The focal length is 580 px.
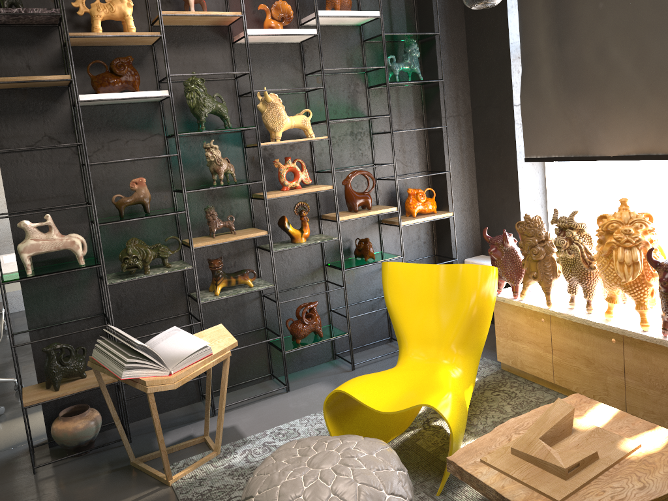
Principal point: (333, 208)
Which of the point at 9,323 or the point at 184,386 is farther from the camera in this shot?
the point at 184,386

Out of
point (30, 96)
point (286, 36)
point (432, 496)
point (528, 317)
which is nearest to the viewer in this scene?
point (432, 496)

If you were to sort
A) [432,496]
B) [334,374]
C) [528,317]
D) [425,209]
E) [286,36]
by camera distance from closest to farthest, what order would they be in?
1. [432,496]
2. [528,317]
3. [286,36]
4. [334,374]
5. [425,209]

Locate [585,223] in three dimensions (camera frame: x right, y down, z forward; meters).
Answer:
(1.32, 0.08, 3.02)

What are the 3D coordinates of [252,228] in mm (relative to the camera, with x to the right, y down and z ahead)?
(-542, 132, 3822)

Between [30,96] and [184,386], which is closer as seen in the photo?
[30,96]

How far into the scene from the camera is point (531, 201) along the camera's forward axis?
4.24 meters

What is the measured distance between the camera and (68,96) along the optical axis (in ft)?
10.8

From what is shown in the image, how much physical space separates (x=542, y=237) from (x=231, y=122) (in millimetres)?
2040

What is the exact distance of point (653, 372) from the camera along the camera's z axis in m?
2.78

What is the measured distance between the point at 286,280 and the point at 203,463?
135 centimetres

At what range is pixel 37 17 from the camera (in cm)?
305

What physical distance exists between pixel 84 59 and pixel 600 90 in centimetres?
304

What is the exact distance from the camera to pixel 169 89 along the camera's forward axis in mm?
3291

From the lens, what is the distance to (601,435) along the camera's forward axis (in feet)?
7.62

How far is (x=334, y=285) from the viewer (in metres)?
4.20

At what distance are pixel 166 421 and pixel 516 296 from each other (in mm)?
2276

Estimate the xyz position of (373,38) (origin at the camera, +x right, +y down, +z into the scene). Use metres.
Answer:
(0.28, -1.22, 4.13)

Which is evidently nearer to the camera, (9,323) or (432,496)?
(432,496)

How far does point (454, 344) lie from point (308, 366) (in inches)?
57.4

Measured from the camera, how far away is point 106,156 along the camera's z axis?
3.40 metres

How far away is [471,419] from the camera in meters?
3.17

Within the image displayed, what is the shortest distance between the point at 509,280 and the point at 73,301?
2592mm
